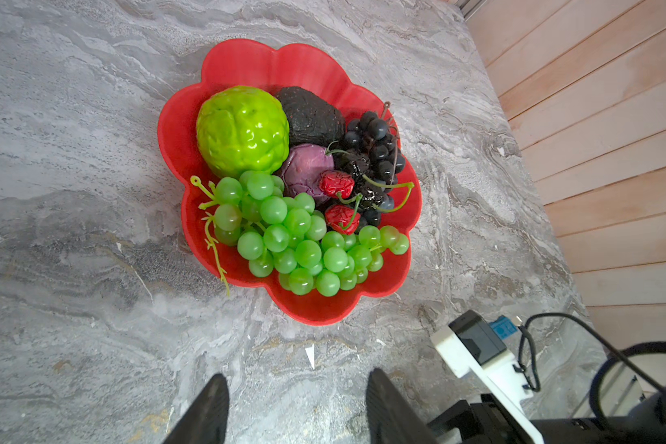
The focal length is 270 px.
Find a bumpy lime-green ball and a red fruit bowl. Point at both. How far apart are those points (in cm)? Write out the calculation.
Bumpy lime-green ball: pixel (241, 119), depth ≈ 19.7 cm
Red fruit bowl: pixel (241, 62), depth ≈ 24.8 cm
Difference across the image ≈ 6.9 cm
Depth difference = 24.8 − 19.7 = 5.1 cm
Distance = √(difference across the image² + depth difference²) = √(6.9² + 5.1²) = 8.6 cm
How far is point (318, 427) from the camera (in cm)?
24.1
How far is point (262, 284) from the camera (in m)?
0.199
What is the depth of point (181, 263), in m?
0.228
